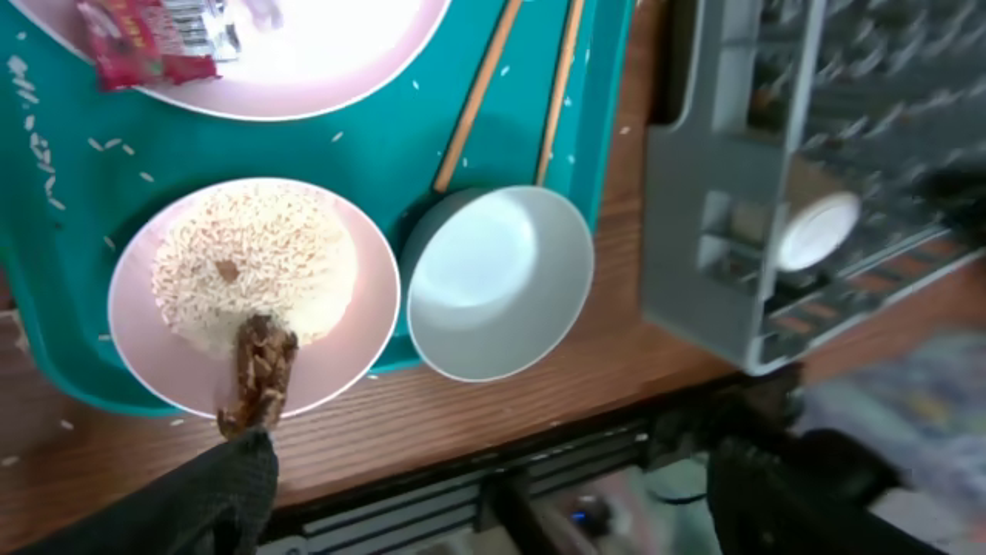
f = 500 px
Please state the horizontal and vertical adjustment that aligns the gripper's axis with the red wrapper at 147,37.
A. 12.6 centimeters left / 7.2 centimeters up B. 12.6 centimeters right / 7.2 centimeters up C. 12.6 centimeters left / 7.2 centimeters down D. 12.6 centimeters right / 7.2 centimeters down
A.
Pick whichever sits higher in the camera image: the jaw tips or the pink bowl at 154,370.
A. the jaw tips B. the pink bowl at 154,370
B.
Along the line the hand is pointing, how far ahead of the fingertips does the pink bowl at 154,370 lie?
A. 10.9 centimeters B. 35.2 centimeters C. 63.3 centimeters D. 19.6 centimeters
A.
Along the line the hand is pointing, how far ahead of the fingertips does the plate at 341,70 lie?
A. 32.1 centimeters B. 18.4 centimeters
B.
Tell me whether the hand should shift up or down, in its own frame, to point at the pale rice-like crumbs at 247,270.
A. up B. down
B.
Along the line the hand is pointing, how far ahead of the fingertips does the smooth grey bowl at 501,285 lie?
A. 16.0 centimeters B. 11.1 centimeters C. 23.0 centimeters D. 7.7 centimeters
C.
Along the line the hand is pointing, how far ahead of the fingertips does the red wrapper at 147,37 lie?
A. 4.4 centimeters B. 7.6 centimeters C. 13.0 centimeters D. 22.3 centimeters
C.
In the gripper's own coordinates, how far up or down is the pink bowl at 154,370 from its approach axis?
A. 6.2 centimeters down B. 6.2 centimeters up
A.
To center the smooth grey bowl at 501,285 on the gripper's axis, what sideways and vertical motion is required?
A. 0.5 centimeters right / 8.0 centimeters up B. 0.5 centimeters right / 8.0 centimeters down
B.
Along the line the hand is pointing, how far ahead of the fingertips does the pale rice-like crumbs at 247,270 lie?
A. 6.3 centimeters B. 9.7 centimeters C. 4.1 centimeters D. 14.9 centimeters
D.
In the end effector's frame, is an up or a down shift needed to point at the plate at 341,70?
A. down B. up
B.
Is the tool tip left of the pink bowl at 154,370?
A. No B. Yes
A.
